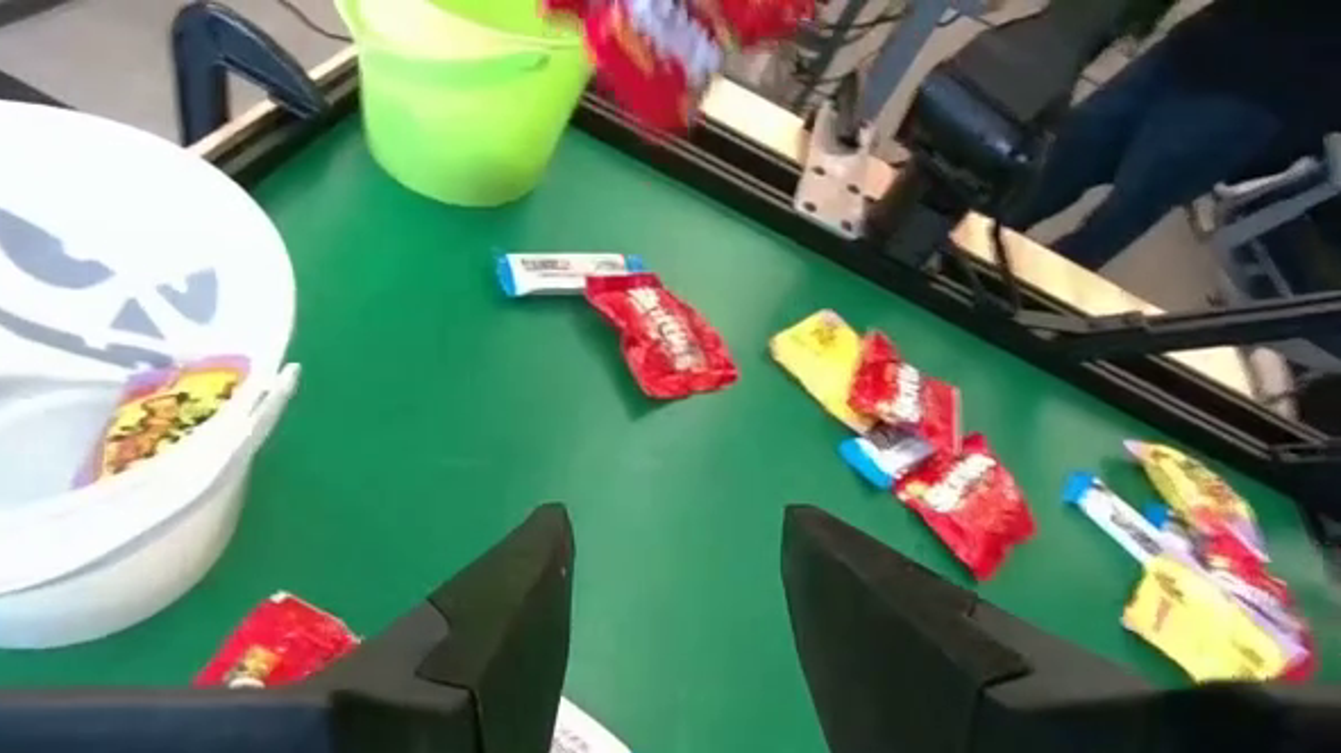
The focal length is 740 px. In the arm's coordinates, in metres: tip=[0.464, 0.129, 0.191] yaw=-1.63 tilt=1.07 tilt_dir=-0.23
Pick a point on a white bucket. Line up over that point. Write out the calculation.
White bucket: pixel (46, 366)
Going straight down, the gripper lands: below the image
Error right in the image ≈ -0.192 m
Error up in the image ≈ 0.140 m
Image right, in the arm's axes = (cos(yaw), sin(yaw)) = (cos(-1.63), sin(-1.63)) = (-0.059, -0.998)
Image up, in the arm's axes = (-sin(yaw), cos(yaw)) = (0.998, -0.059)
Move = error right * image right + error up * image up = -0.192 * (-0.059, -0.998) + 0.140 * (0.998, -0.059) = (0.151, 0.183) m
New position = tip + move = (0.464, 0.129) + (0.151, 0.183) = (0.615, 0.312) m
Distance to move = sqrt(0.151^2 + 0.183^2) = 0.237 m
Lined up already (within 0.02 m)? 0.237 >= 0.02, so no
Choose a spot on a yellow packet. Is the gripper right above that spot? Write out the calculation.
Yellow packet: pixel (166, 422)
Going straight down, the gripper lands: below the image
Error right in the image ≈ -0.135 m
Error up in the image ≈ 0.110 m
Image right, in the arm's axes = (cos(yaw), sin(yaw)) = (cos(-1.63), sin(-1.63)) = (-0.059, -0.998)
Image up, in the arm's axes = (-sin(yaw), cos(yaw)) = (0.998, -0.059)
Move = error right * image right + error up * image up = -0.135 * (-0.059, -0.998) + 0.110 * (0.998, -0.059) = (0.118, 0.128) m
New position = tip + move = (0.464, 0.129) + (0.118, 0.128) = (0.582, 0.257) m
Distance to move = sqrt(0.118^2 + 0.128^2) = 0.174 m
Lined up (within 0.02 m)? 0.174 >= 0.02, so no
